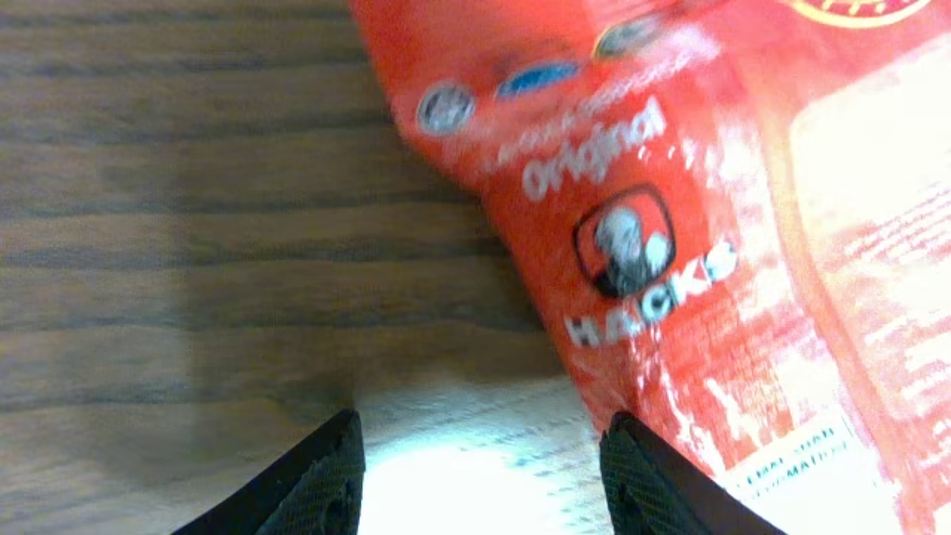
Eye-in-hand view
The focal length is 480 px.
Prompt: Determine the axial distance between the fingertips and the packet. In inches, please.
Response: 1.0 inches

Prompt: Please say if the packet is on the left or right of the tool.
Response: right

